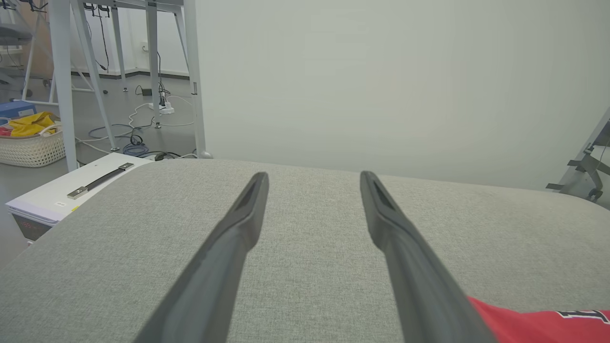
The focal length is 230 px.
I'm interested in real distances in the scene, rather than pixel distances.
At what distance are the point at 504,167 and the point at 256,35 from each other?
83.4 centimetres

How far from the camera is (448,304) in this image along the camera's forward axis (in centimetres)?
5.3

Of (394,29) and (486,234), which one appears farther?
(394,29)

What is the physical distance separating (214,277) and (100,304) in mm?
241

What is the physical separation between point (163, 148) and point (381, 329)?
1.341 meters

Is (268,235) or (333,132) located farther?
(333,132)

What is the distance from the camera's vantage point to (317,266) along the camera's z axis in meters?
0.261

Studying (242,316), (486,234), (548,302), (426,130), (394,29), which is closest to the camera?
(242,316)

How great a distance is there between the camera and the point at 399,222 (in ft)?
0.251

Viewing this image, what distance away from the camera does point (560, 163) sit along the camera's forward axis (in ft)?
2.293

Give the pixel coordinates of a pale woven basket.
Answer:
(31, 147)

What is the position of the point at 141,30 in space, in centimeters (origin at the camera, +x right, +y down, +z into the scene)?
(-179.9, -147.4, 251.7)

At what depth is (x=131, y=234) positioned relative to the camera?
0.279 metres

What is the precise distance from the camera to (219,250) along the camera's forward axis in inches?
2.64

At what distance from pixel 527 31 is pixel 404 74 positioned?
30.6 centimetres

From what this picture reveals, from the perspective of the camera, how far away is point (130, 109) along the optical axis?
67.72 inches

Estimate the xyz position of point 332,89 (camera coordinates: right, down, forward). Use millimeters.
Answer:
(77, -198, 627)

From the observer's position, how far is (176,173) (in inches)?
16.40
